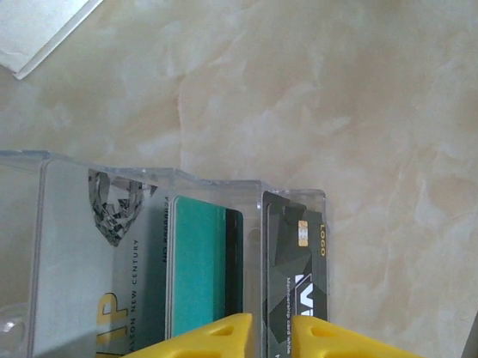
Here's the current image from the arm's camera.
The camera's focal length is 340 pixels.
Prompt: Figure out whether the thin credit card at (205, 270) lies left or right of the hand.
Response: left

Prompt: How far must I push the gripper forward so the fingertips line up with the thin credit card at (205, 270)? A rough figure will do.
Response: approx. 1 in

